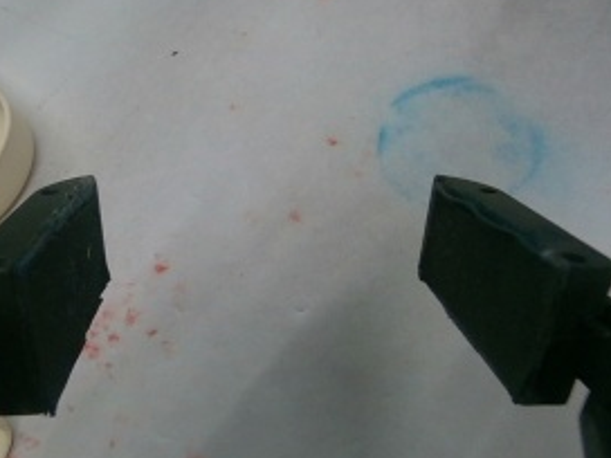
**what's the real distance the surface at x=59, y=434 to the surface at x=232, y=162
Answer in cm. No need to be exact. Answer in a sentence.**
The real-world distance between the surface at x=59, y=434 and the surface at x=232, y=162 is approximately 10 centimetres.

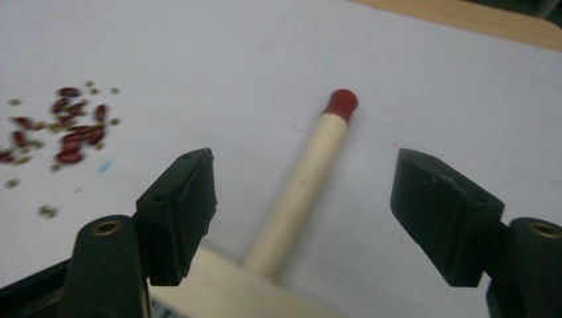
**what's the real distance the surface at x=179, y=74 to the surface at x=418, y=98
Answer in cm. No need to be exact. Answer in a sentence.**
The real-world distance between the surface at x=179, y=74 and the surface at x=418, y=98 is approximately 20 centimetres.

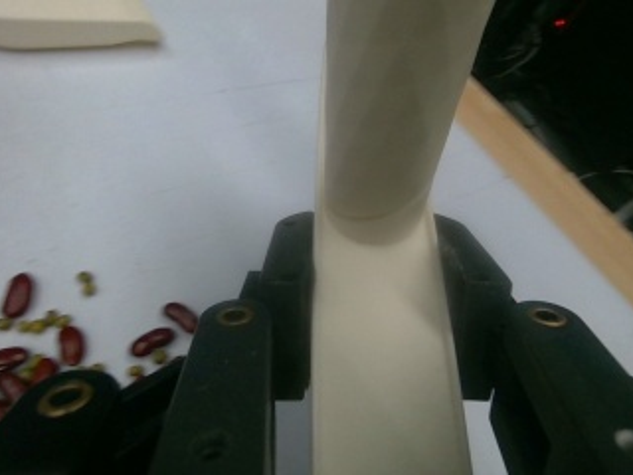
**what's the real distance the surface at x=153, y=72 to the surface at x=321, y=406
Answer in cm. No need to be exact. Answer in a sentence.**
The real-world distance between the surface at x=153, y=72 and the surface at x=321, y=406 is approximately 23 centimetres.

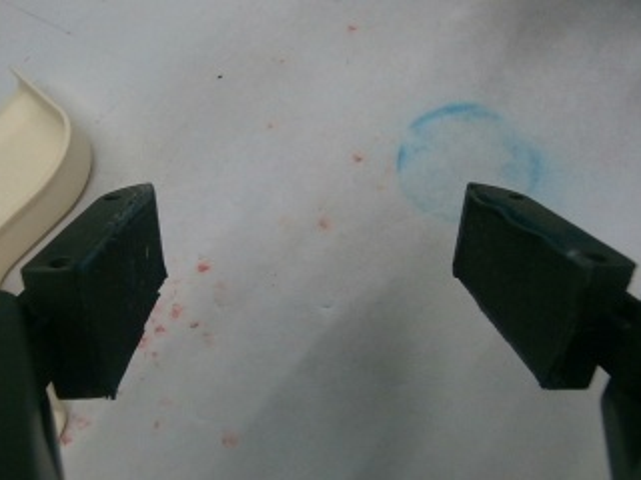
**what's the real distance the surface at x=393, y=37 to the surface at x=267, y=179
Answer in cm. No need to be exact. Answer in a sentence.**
The real-world distance between the surface at x=393, y=37 and the surface at x=267, y=179 is approximately 8 centimetres.

